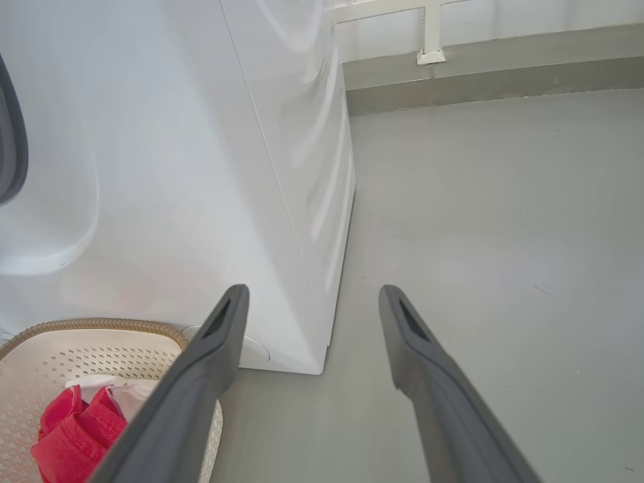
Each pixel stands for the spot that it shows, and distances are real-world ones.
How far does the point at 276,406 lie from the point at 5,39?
39.9 centimetres

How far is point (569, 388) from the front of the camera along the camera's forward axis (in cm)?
35.0

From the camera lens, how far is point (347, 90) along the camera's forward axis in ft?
2.729

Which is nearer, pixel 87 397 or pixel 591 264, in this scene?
pixel 87 397

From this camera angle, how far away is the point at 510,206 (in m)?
0.552

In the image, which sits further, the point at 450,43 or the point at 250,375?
the point at 450,43

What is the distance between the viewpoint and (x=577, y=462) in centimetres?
30.4

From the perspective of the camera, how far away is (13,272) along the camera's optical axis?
0.319 metres

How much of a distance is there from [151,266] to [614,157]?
0.743m

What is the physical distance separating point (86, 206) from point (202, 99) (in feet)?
0.500

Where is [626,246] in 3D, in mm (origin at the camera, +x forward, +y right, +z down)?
(456, 411, 7)

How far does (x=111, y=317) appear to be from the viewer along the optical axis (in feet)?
1.157

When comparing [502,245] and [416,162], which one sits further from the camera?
[416,162]

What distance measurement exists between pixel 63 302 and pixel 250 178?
30.3 cm

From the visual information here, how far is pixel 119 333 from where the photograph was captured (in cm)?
35.1

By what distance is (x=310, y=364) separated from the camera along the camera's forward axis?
1.178ft

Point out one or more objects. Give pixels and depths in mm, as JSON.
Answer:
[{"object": "washing machine", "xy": [176, 167], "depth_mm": 188}]

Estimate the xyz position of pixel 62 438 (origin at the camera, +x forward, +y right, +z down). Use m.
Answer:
(0.301, -0.254, 0.194)
